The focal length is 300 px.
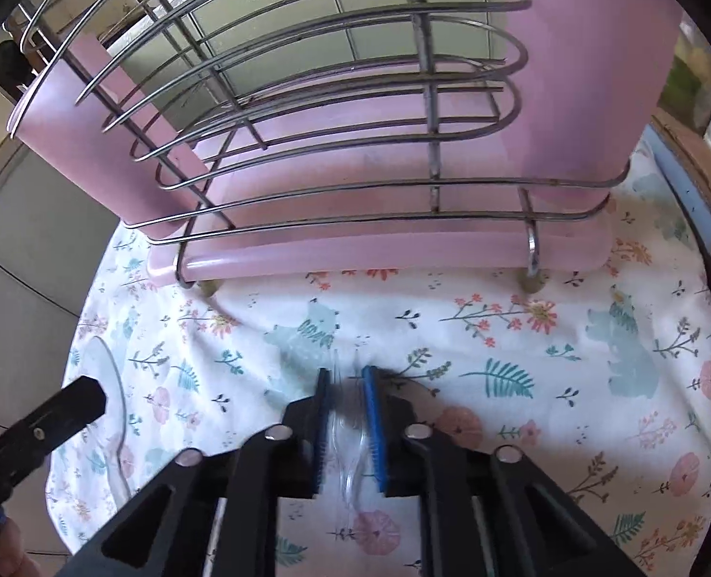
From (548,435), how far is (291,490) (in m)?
0.10

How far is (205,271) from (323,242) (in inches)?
2.75

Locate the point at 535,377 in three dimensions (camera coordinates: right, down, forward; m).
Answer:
(0.079, 0.038, 0.108)

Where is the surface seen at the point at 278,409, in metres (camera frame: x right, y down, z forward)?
(-0.036, 0.056, 0.128)

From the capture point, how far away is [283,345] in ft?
0.47

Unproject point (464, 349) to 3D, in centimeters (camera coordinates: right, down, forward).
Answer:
(4.8, 2.6, 12.2)

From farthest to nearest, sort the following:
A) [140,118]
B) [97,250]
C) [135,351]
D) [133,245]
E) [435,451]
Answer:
[97,250], [133,245], [135,351], [140,118], [435,451]

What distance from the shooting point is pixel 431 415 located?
11.3cm

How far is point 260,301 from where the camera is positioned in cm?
15.8

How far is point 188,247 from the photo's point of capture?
5.74 inches

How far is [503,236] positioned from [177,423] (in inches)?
7.51

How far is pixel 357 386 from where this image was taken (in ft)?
0.41

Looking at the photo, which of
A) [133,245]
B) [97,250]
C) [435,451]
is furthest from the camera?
[97,250]

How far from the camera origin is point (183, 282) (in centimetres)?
14.7

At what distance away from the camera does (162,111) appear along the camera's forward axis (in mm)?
108

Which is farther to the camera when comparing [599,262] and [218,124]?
[599,262]

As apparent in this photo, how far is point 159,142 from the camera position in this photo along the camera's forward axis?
0.11 m

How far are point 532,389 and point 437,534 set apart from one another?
88 millimetres

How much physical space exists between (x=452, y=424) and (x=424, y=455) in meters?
0.05

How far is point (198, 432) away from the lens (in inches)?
5.12

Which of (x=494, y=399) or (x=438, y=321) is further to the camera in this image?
(x=438, y=321)

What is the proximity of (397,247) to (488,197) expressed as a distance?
0.04m

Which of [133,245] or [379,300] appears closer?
[379,300]
